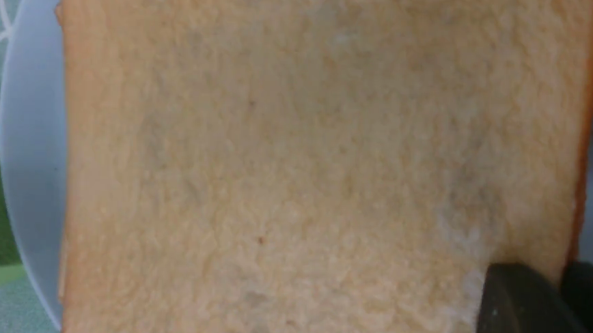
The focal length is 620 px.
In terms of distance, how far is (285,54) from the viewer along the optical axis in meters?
0.114

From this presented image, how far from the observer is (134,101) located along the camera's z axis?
0.378 ft

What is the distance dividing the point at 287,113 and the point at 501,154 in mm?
39

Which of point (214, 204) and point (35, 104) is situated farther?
point (35, 104)

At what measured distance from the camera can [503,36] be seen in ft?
0.358

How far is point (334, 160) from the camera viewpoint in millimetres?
115

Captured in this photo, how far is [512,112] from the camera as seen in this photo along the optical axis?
0.110m

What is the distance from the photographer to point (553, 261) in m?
0.109

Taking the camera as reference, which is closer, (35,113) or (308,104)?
(308,104)

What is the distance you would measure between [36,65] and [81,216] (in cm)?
11.3

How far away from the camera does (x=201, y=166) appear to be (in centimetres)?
11.7

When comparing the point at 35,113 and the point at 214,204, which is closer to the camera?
the point at 214,204

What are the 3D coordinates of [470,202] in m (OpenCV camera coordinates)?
(0.032, 0.007, 0.112)

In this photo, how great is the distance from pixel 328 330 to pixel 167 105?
2.05 inches

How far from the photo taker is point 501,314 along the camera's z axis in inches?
4.07

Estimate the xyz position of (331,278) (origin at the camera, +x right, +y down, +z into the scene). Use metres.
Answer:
(0.007, 0.021, 0.117)

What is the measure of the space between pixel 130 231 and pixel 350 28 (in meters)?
0.056

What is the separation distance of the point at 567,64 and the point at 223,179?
6.5 cm

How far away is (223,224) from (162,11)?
41mm

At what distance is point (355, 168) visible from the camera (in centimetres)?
11.5

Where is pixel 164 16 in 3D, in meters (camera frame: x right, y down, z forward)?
(-0.024, -0.028, 0.114)
